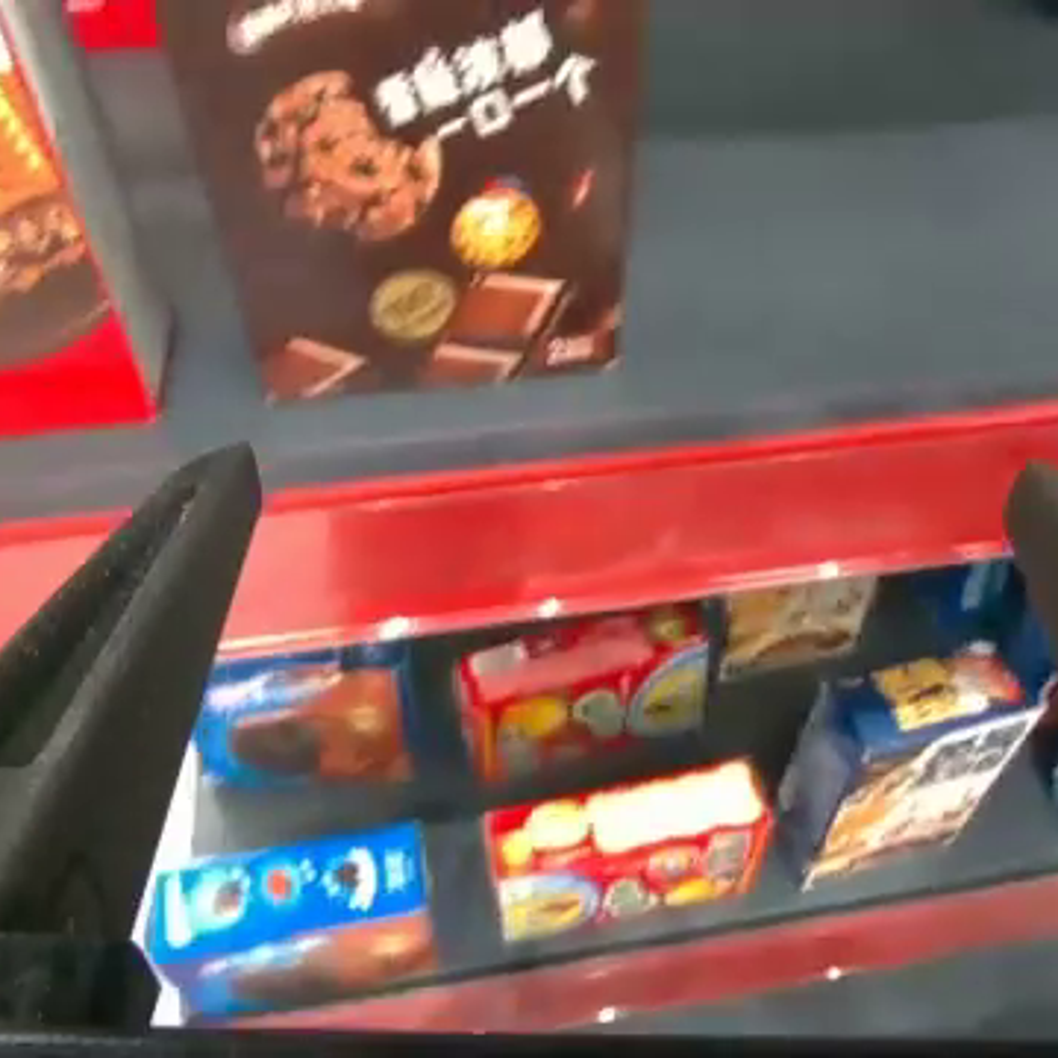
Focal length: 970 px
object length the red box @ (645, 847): 15.1 cm
